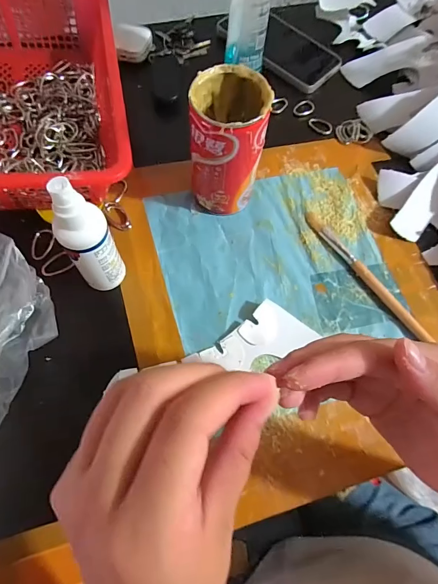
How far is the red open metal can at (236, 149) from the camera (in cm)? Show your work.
Edge pixels: (241, 65), (210, 213)
True size ≈ 14.0 cm
Size in the image = √((241 − 210)² + (213 − 65)²) = 151 px
Focal length ≈ 350 px
Distance from the camera = focal length × true size ÷ size in the image = 350 × 14.0 ÷ 151 = 32.5 cm
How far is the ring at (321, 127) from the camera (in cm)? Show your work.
Edge pixels: (308, 121), (332, 132)
True size ≈ 3.2 cm
Size in the image = √((332 − 308)² + (132 − 121)²) = 26 px
Distance from the camera = focal length × true size ÷ size in the image = 350 × 3.2 ÷ 26 = 43.1 cm
